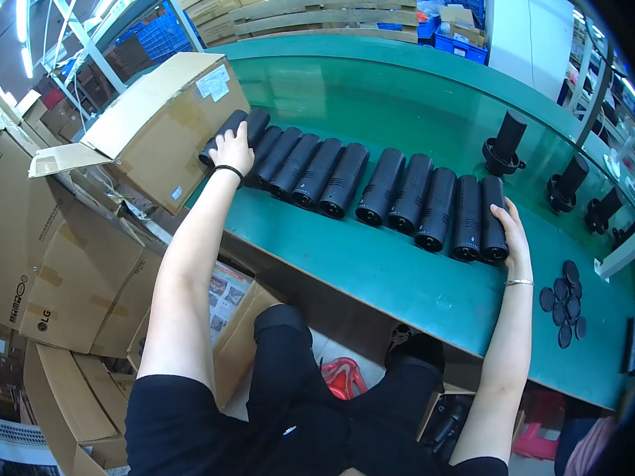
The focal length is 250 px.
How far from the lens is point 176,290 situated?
0.836ft

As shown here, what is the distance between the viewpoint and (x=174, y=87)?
0.41 meters

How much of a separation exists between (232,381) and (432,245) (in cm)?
81.5

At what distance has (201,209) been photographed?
0.33m

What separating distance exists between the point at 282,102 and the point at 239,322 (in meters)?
1.79

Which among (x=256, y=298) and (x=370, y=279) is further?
(x=256, y=298)

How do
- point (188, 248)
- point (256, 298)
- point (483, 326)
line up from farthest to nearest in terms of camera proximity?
point (256, 298), point (483, 326), point (188, 248)

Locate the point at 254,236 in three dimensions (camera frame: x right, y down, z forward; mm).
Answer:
(-127, -3, 487)

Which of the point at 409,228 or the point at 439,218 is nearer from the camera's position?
the point at 439,218

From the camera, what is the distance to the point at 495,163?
0.43 meters

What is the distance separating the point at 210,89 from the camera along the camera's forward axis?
476 mm

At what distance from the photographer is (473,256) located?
36.5cm

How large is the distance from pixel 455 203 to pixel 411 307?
20.5 centimetres

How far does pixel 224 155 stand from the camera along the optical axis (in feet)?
1.35

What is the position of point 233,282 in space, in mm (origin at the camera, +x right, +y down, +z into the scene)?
(-341, 182, 941)

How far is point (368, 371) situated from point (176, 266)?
0.96m

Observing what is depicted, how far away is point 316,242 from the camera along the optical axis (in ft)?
1.51

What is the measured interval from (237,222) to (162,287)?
27.4 centimetres

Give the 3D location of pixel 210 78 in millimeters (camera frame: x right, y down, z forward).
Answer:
(-246, -389, 457)

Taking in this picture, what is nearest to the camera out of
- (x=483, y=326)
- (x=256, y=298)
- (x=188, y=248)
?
(x=188, y=248)

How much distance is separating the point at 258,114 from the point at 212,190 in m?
0.29

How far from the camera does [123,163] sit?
367 millimetres
